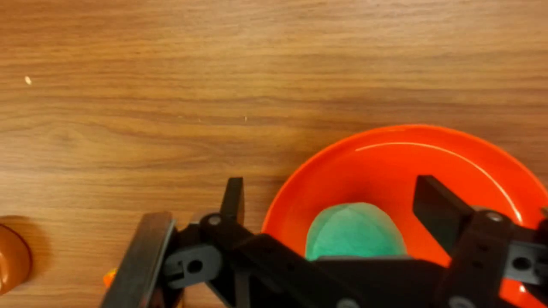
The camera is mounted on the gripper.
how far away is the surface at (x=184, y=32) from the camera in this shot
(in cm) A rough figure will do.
22 cm.
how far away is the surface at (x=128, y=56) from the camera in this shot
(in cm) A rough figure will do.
23 cm.
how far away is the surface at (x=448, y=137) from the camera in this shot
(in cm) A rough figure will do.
20 cm.
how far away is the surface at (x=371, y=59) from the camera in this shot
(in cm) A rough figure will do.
21 cm.
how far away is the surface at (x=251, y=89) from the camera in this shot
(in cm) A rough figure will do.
22 cm.
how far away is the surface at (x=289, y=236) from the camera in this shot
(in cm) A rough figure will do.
23 cm.
